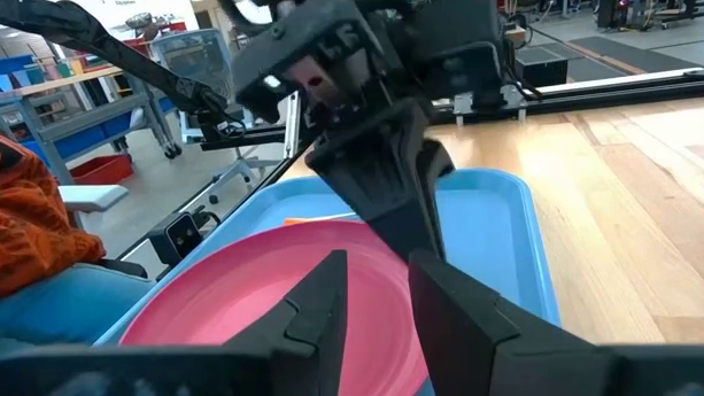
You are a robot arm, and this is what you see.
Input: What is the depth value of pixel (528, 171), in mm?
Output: The depth is 481 mm.
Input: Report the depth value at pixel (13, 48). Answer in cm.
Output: About 307.4 cm from the camera.
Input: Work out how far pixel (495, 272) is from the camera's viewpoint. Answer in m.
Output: About 0.317 m.
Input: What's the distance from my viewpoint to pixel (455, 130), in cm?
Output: The camera is 67.1 cm from pixel (455, 130).
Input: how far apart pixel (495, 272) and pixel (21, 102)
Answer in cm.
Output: Straight line: 360.3 cm.
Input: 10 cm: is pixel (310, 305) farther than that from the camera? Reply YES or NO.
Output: NO
